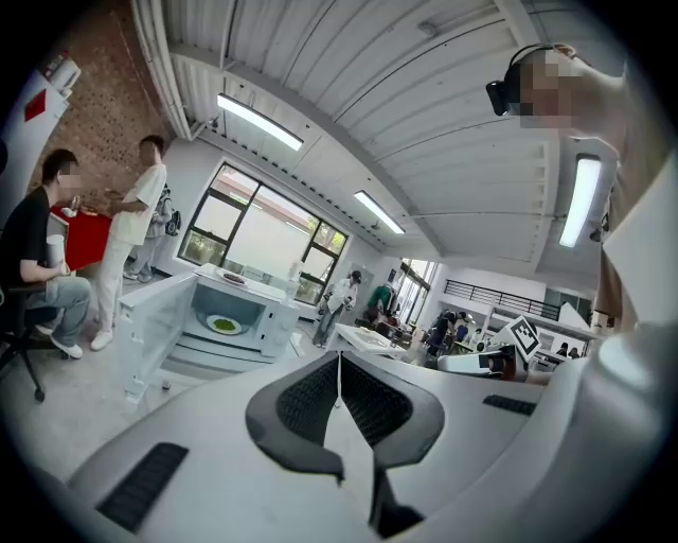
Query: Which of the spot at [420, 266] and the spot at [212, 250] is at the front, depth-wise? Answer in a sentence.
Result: Checking the spot at [420, 266] against the spot at [212, 250], the one with less depth is the spot at [212, 250].
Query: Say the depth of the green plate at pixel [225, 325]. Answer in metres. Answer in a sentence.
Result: In camera coordinates, the green plate at pixel [225, 325] has a depth of 0.60 m.
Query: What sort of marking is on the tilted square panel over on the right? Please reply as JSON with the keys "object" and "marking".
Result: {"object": "tilted square panel", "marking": "black and white blocky marker pattern"}
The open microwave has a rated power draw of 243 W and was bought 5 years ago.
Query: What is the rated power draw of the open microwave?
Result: 243 W
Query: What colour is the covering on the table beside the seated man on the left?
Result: Bright red
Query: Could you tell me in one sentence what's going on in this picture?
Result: A fisheye view over a gripper shows a bright workshop-like room with an open microwave holding a plate of food, and several people sitting and standing around.
